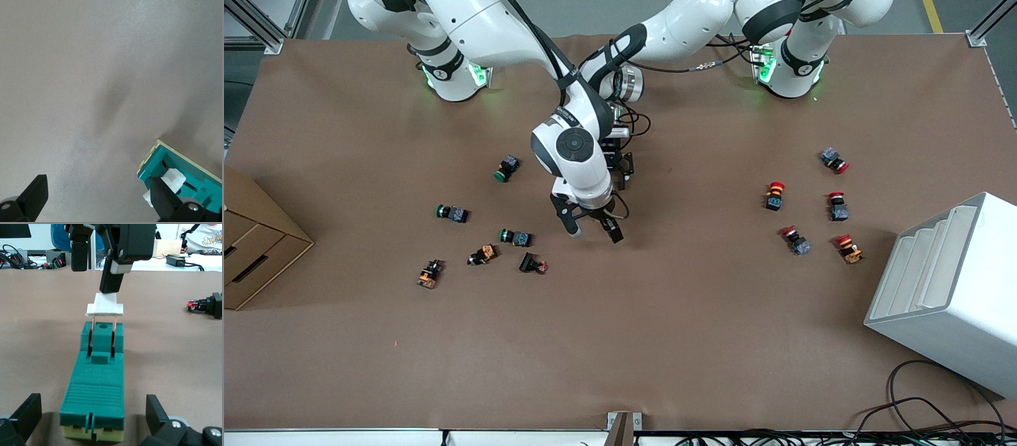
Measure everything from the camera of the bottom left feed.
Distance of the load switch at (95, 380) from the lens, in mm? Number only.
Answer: 140
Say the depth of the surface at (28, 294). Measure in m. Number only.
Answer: 0.416
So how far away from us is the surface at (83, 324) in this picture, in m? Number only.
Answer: 0.290
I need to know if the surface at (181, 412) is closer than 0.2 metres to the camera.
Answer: yep
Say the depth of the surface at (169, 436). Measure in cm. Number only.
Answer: 9.5
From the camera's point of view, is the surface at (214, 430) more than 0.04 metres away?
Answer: yep
